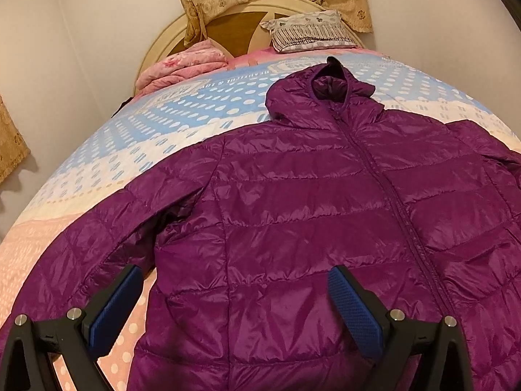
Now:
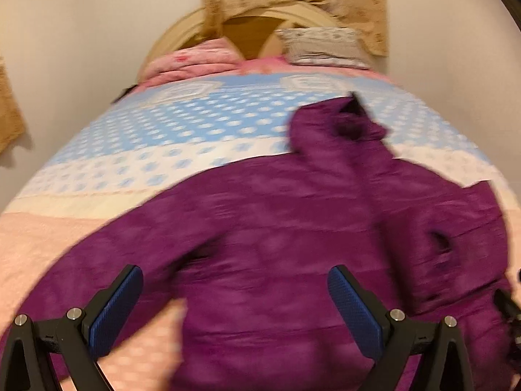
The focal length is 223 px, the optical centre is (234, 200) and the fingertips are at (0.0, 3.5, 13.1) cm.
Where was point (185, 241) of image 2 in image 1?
[161, 204]
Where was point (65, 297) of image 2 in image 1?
[54, 278]
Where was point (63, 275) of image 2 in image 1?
[53, 259]
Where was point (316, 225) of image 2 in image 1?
[299, 174]
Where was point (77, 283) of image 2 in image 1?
[65, 262]
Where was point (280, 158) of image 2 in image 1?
[260, 124]
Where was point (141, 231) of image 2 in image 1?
[123, 206]
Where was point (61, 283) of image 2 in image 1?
[50, 266]
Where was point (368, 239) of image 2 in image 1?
[358, 181]
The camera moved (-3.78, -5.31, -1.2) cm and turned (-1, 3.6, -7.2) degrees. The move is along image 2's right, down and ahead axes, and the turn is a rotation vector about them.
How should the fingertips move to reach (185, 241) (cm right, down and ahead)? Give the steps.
In image 1: (161, 204)
Lens distortion: small
Without the rotation = (161, 204) rotated by (1, -3.6, 7.2) degrees = (145, 190)
Shift in y = 190 - 241 = -51 px
Pixels from centre = 190 - 200 = -10 px
Depth = (focal length * move down - pixels from centre * move ahead) / shift = (223 * (-5.31) - (-10) * (-1.2)) / (-51) = (-1184.13 - 12) / (-51) = -1196.13 / (-51) = 23.5 cm
Right of the camera: about -5.3 cm
Down from the camera: about 4.3 cm
From the fingertips = (right, down, depth) - fingertips = (-5.3, 4.3, 23.5) - (0.0, 3.5, 13.1) = (-5.3, 0.8, 10.4) cm
Is that point where the fingertips would close? no
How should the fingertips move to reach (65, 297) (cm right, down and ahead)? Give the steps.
In image 1: (54, 278)
Lens distortion: too large to triangulate
Depth: about 19.2 cm
Right of the camera: about -20.5 cm
Down from the camera: about 11.7 cm
From the fingertips = (right, down, depth) - fingertips = (-20.5, 11.7, 19.2) - (0.0, 3.5, 13.1) = (-20.5, 8.2, 6.1) cm
Is that point where the fingertips would close? no
